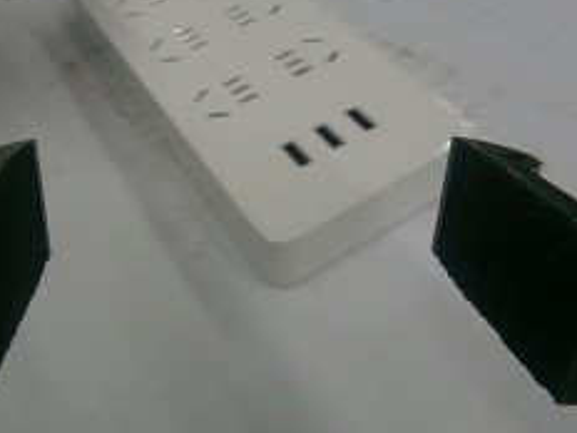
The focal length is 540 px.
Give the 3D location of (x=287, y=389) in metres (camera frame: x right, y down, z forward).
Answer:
(-0.001, 0.055, 0.174)

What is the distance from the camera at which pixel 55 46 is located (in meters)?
0.284

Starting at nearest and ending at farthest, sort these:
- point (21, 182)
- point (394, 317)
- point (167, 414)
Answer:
point (21, 182)
point (167, 414)
point (394, 317)

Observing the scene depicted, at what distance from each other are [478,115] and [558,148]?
0.032 m

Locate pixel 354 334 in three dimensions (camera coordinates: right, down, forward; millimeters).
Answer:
(21, 39, 186)

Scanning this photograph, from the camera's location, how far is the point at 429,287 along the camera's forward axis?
19.7 cm

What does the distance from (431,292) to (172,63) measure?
0.446 ft

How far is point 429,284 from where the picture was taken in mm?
197

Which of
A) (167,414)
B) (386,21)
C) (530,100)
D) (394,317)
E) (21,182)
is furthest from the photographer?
(386,21)

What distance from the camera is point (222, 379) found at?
17.6 cm

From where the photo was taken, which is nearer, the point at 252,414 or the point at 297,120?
the point at 252,414

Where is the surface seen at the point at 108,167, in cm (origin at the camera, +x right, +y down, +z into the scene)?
(-8.0, -2.2, 23.1)

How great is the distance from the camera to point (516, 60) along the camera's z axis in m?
0.260

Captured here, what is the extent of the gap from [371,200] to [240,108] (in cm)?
6.2

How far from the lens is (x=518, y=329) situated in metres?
0.097

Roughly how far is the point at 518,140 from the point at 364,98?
0.070 meters

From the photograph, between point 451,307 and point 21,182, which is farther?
point 451,307

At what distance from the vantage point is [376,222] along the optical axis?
197 mm

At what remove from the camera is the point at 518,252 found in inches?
3.77

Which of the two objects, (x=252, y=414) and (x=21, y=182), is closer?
(x=21, y=182)

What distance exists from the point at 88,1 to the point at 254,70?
10.8 centimetres

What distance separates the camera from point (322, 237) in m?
0.181

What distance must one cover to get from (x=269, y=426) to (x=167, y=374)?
0.037m
